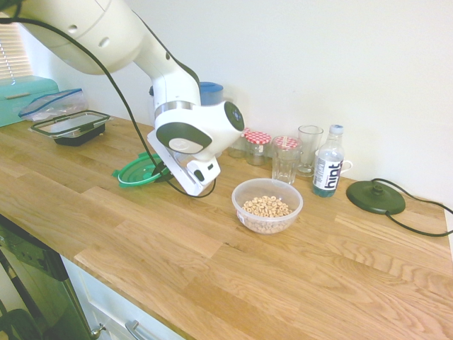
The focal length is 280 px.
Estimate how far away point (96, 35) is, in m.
0.304
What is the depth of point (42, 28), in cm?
28.6
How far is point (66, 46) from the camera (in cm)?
30.6
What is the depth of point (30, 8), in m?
0.206
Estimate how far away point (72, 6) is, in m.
0.276
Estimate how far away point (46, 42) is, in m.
0.310
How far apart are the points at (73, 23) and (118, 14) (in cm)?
5.1
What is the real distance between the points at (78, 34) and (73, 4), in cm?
2.9
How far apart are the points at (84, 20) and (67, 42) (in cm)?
3.3
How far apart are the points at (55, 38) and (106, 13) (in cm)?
6.1
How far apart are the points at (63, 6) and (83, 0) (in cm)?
2.0
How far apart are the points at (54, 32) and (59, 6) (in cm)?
3.2
